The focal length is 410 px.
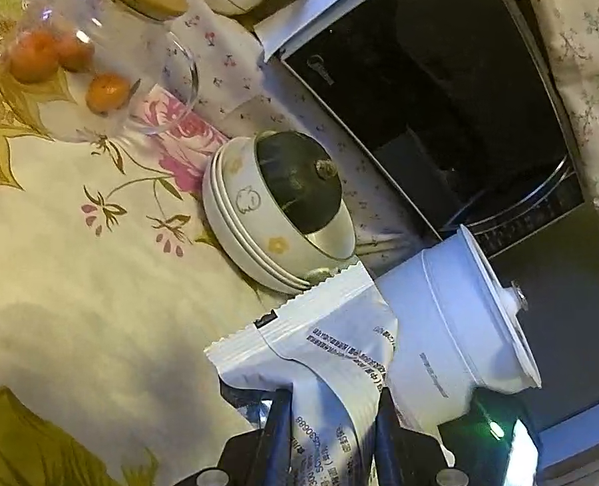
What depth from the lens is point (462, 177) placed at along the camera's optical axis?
51.0cm

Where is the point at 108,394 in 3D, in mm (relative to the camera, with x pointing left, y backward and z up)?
(109, -201, -81)

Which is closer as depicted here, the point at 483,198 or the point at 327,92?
the point at 327,92

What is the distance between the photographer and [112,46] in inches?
10.35

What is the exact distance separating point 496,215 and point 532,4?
303 mm

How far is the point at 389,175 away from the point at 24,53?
0.43 metres

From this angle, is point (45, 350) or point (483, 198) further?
point (483, 198)

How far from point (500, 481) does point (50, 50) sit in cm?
40.2

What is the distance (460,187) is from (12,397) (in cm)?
53.3

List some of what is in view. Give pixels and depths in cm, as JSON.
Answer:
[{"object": "floral table", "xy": [6, 289], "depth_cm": 18.1}, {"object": "white wrapper", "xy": [320, 393], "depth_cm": 11.5}]

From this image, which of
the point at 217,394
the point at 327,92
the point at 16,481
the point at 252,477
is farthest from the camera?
the point at 327,92

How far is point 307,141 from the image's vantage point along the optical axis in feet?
1.20

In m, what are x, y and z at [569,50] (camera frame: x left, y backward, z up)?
(-0.295, -0.354, 0.233)

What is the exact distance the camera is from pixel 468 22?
0.37 metres

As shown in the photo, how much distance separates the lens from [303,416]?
11.2cm

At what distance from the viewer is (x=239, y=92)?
0.45 m

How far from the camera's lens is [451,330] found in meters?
0.41

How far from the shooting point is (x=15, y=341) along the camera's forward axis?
0.17 m
